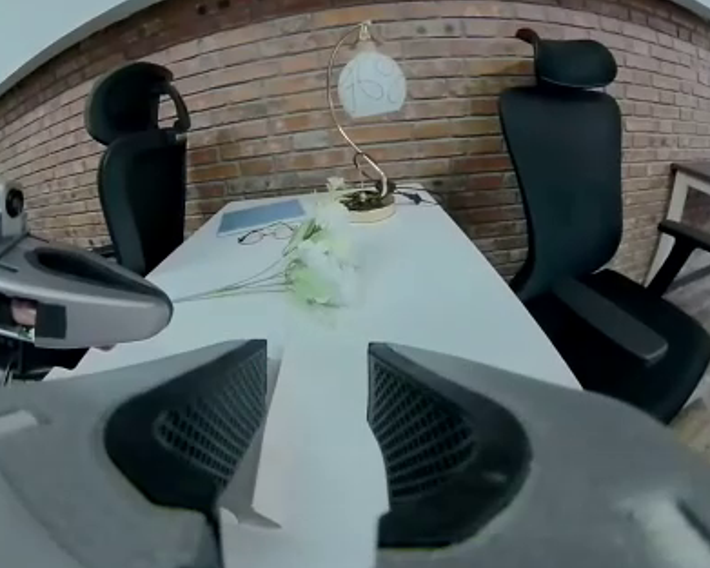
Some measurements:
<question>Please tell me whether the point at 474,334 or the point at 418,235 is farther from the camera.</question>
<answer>The more distant is the point at 418,235.</answer>
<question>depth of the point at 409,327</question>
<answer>Around 12.7 inches.</answer>
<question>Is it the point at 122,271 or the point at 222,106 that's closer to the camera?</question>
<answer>The point at 122,271, it seems.</answer>
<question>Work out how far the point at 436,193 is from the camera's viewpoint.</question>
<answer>It's 32.1 inches away.</answer>
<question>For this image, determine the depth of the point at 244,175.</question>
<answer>Somewhere near 30.4 inches.</answer>
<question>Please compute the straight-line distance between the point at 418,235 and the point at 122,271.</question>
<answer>~17.9 inches</answer>
